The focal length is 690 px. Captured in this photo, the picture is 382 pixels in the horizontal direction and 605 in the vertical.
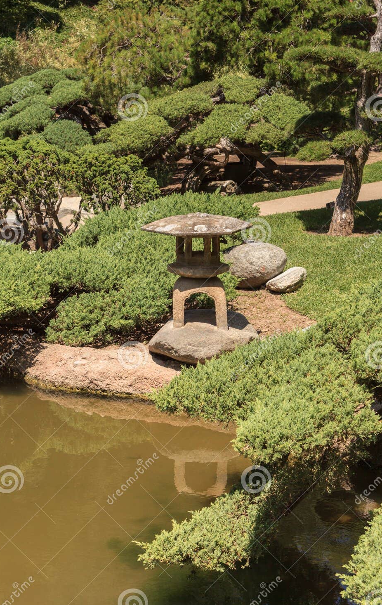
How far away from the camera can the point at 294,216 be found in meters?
16.5

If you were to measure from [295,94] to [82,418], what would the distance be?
366 inches

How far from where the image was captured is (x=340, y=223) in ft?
48.1

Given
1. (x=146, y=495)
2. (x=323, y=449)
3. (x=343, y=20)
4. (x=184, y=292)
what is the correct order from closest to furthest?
(x=323, y=449)
(x=146, y=495)
(x=184, y=292)
(x=343, y=20)

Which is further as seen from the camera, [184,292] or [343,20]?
[343,20]

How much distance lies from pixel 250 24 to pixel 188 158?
409 cm

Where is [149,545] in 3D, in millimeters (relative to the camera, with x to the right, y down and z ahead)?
(-355, 2078, 5945)

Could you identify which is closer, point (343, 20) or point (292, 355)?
point (292, 355)

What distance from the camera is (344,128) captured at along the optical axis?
14.1 metres

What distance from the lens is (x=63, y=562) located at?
21.2 feet

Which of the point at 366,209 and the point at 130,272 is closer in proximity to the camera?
the point at 130,272

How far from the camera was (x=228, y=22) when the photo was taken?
19692mm

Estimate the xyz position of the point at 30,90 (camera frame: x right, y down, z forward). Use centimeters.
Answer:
(-524, -691, 2272)

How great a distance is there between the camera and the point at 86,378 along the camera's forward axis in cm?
1016

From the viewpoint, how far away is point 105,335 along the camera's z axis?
429 inches

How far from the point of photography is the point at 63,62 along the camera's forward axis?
2788 cm

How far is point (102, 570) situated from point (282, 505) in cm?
175

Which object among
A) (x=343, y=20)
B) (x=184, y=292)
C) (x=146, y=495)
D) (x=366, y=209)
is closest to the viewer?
(x=146, y=495)

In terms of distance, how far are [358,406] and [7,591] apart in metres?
3.59

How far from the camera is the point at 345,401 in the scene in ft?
18.9

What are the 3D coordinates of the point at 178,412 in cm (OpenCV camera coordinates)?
(-12, 104, 662)

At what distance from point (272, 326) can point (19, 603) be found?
6.69m

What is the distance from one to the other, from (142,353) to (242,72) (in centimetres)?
1251
